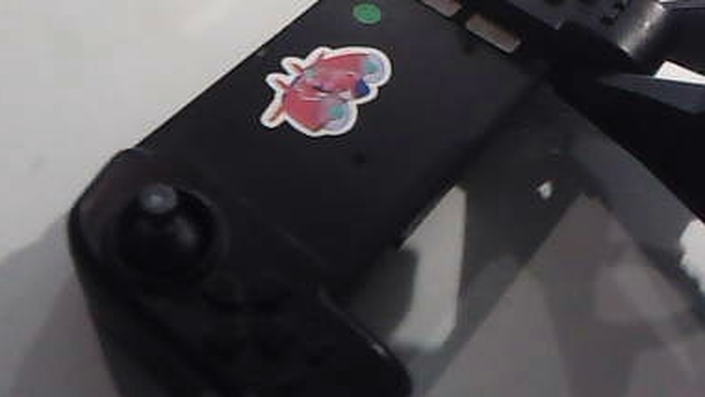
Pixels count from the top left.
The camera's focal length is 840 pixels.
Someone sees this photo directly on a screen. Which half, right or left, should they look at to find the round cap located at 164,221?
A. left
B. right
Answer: A.
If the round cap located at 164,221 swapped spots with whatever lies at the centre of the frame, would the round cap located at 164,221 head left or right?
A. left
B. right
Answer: B.
